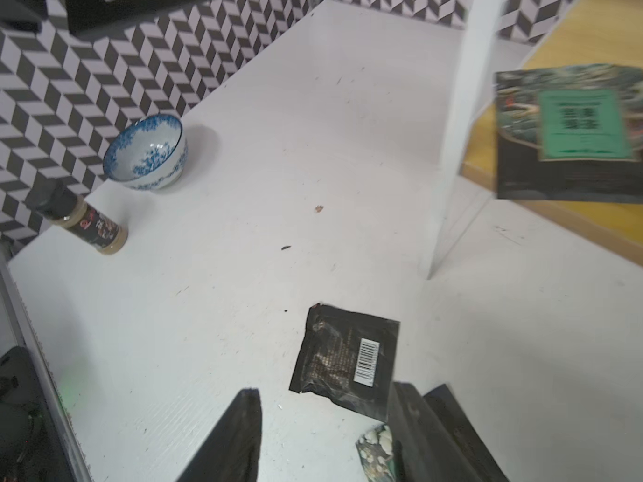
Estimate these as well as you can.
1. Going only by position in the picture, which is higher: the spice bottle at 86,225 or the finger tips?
The spice bottle at 86,225 is higher in the picture.
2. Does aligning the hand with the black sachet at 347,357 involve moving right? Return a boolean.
True
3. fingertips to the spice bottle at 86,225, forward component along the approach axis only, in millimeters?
251 millimeters.
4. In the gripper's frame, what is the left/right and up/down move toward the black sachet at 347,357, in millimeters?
In the tool frame, pointing the fingers straight at the black sachet at 347,357 calls for a shift of 37 millimeters to the right and 143 millimeters down.
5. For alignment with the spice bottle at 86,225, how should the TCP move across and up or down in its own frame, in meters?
The alignment correction needed for the spice bottle at 86,225 in gripper coordinates is 0.253 meters to the left and 0.078 meters down.
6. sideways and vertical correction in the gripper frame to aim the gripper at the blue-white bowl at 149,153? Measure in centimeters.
Go 22.6 centimeters to the left and 3.4 centimeters down.
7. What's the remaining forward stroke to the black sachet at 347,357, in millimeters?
About 138 millimeters.
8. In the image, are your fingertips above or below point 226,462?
The fingertips appear above point 226,462 in the image.
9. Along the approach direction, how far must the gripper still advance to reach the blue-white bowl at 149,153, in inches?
Approx. 14.7 inches.
